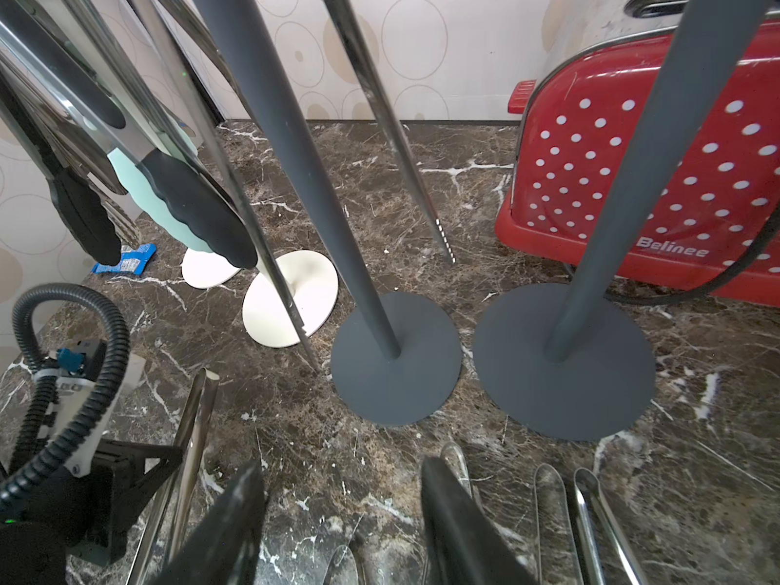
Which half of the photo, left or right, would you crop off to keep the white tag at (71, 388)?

right

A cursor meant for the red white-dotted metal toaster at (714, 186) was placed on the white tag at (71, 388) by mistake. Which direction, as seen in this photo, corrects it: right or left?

right

